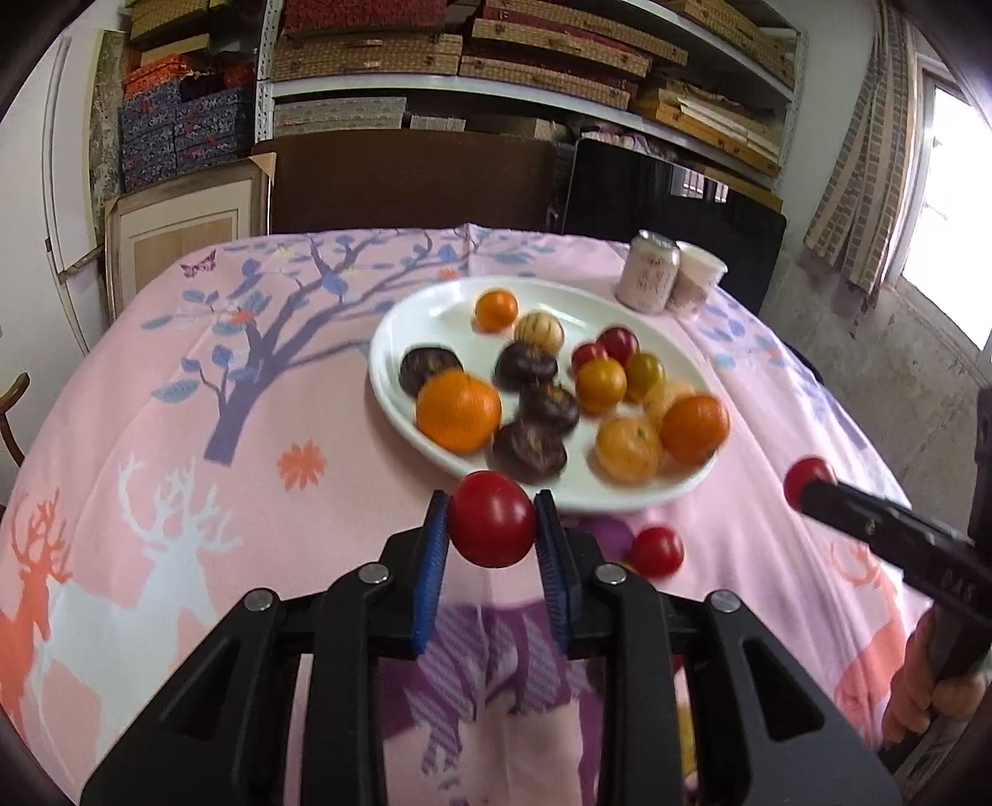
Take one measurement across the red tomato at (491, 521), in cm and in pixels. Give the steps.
Actual span ≈ 3.1 cm
Endpoints: (491, 470), (491, 568)
Apparent span = 568 - 470 = 98 px
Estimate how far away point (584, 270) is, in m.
0.492
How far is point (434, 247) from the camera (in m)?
0.457
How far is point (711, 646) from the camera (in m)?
0.055
